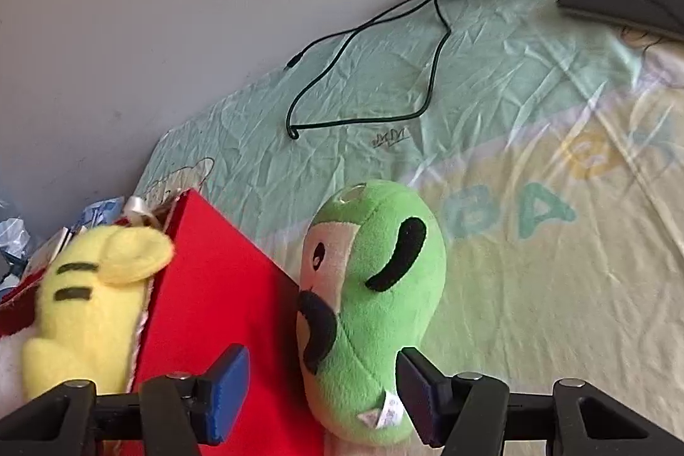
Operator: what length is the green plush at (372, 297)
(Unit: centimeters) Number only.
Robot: 12.7
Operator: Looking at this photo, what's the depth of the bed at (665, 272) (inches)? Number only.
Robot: 7.2
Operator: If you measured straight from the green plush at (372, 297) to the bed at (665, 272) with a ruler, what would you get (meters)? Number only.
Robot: 0.148
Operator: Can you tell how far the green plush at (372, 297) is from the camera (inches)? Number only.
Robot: 8.0
